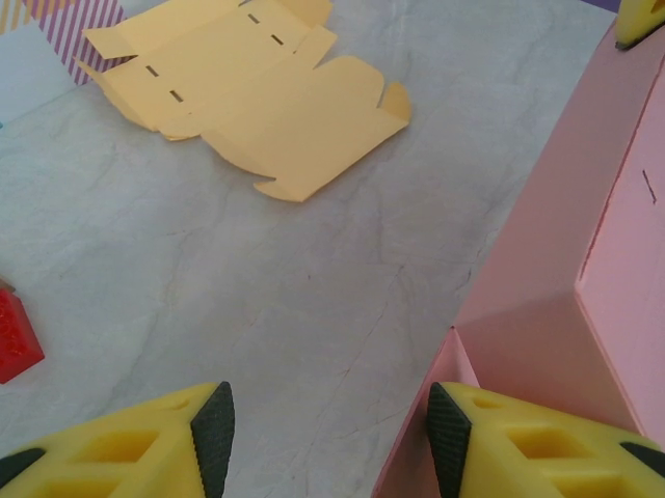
(1) Find the depth of point 235,474. I need it in cm. Number only.
Solution: 25.8
(2) Which is at a greater distance from the camera, point 67,407 or point 499,406?
Solution: point 67,407
(3) From the viewpoint of this shot, is point 576,410 under 4.7 centimetres away? Return a boolean.
Solution: false
